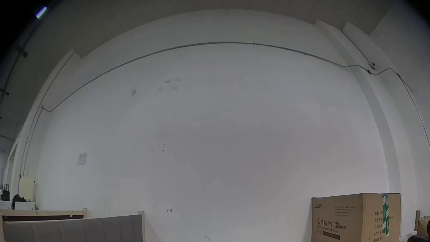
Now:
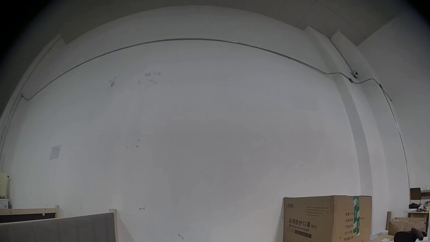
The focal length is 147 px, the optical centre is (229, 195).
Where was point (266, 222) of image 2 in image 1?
[294, 223]
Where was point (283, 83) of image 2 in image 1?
[302, 80]
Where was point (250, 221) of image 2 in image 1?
[278, 222]
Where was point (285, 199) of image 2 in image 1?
[312, 199]
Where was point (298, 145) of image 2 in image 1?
[324, 142]
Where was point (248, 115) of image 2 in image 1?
[271, 115]
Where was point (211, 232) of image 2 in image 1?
[238, 234]
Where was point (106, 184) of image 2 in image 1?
[134, 188]
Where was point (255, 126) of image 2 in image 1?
[278, 125]
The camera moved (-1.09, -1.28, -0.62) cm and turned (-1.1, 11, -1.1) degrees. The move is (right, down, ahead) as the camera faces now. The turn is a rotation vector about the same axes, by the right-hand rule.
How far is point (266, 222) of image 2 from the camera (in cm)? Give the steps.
Same point in image 1: (294, 223)
Lens distortion: too large to triangulate
Depth by eye ≈ 129.2 cm
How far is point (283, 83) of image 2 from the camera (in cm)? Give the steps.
Same point in image 1: (302, 80)
Lens distortion: too large to triangulate
Depth by eye ≈ 141.3 cm
